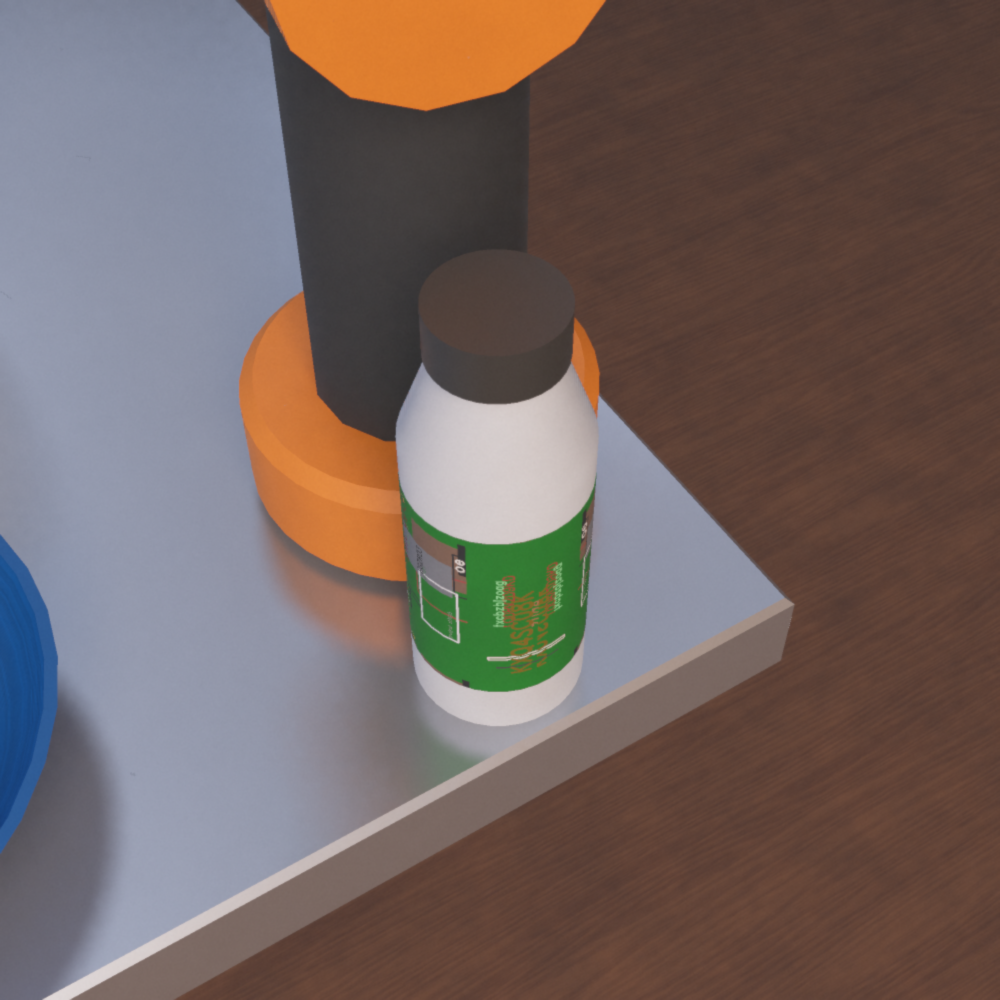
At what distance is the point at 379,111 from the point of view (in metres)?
0.306

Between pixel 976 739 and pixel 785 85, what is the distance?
3.179 ft

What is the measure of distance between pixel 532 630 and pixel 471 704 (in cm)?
3.3

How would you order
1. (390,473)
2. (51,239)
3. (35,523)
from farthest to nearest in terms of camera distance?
(51,239)
(35,523)
(390,473)

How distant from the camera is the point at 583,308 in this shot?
66.43 inches

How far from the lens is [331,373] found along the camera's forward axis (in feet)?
1.230

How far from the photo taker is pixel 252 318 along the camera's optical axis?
46.1 centimetres

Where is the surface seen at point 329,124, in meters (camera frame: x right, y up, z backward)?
(-0.035, 0.077, -0.313)

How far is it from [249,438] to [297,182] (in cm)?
8.0

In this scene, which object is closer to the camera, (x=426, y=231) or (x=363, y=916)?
(x=426, y=231)

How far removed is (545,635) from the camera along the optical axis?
34.5 centimetres

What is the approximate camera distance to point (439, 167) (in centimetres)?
31.8

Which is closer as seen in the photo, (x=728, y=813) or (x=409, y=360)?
(x=409, y=360)

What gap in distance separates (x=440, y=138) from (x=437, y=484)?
0.071m

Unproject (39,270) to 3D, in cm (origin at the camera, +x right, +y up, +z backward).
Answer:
(-14.3, 7.1, -47.5)

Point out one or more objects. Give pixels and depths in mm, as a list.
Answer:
- bottle [497,489]: 304 mm

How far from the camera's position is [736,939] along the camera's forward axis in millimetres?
1215

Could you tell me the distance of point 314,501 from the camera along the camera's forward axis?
1.242ft
